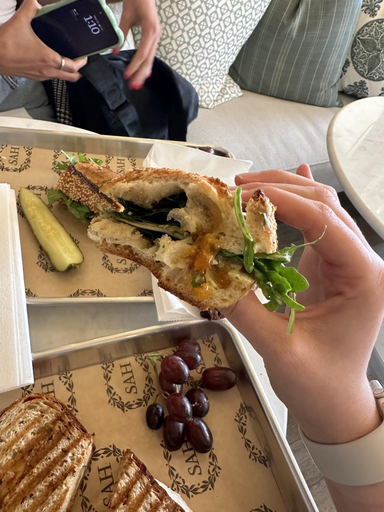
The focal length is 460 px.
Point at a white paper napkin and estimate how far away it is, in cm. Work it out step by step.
Pixel: (203, 168)
Edges: (170, 320), (197, 149)
Span in pixels = √((197 - 170)² + (320 - 149)²) = 173 px
Actual span ≈ 16.6 cm
Depth = focal length · actual span / span in pixels = 460 · 16.6 / 173 = 44.1 cm
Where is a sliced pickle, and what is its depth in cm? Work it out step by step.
Pixel: (50, 232)
Edges: (20, 189), (73, 265)
Span in pixels = √((73 - 20)² + (265 - 189)²) = 93 px
Actual span ≈ 7.5 cm
Depth = focal length · actual span / span in pixels = 460 · 7.5 / 93 = 37.1 cm
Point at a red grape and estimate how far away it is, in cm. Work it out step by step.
Pixel: (173, 433)
Edges: (169, 416), (175, 449)
Span in pixels = √((175 - 169)² + (449 - 416)²) = 34 px
Actual span ≈ 2.3 cm
Depth = focal length · actual span / span in pixels = 460 · 2.3 / 34 = 31.1 cm
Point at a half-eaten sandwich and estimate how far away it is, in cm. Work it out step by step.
Pixel: (197, 237)
Edges: (102, 190), (306, 283)
Span in pixels = √((306 - 102)² + (283 - 190)²) = 224 px
Actual span ≈ 13.1 cm
Depth = focal length · actual span / span in pixels = 460 · 13.1 / 224 = 26.9 cm
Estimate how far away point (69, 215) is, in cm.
40.0
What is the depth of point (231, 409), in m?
0.34
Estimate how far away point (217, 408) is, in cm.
33.7
